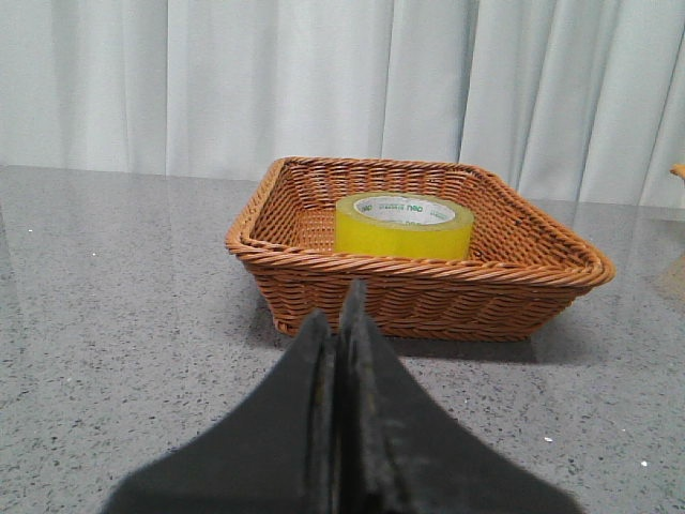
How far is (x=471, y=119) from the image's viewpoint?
75.4cm

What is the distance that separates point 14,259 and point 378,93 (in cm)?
49.4

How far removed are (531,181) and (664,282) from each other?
324 millimetres

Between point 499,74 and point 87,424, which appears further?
point 499,74

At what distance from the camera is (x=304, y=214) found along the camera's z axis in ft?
1.943

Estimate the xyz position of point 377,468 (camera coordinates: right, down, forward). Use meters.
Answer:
(0.004, 0.029, 0.066)

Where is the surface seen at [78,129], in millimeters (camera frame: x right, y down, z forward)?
(-383, -151, 766)

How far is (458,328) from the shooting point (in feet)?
1.123

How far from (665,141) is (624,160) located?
6.2 centimetres

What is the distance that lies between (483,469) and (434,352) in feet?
0.925

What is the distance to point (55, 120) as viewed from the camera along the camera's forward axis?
762mm

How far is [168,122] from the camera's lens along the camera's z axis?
760mm

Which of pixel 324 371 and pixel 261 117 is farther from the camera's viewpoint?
pixel 261 117

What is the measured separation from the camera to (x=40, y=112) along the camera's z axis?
2.487 feet

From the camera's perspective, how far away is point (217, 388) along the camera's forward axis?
0.289 metres

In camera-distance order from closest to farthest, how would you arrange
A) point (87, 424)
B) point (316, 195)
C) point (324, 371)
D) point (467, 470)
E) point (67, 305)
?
point (467, 470) < point (324, 371) < point (87, 424) < point (67, 305) < point (316, 195)

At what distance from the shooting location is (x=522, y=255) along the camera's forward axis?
42.4 cm

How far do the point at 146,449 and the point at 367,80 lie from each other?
0.600 metres

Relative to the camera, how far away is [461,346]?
1.146 ft

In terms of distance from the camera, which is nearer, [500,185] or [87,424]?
[87,424]

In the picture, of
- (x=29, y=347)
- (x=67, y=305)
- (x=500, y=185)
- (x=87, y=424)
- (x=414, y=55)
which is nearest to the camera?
(x=87, y=424)

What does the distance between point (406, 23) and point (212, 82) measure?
281 mm

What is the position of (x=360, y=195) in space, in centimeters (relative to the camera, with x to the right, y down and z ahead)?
(1.5, -3.3, 46.1)
